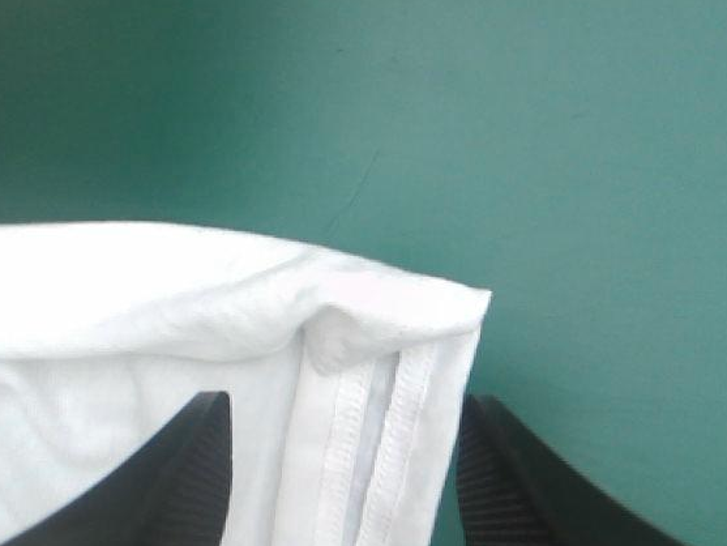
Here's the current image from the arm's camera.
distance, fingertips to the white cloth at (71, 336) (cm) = 10.3
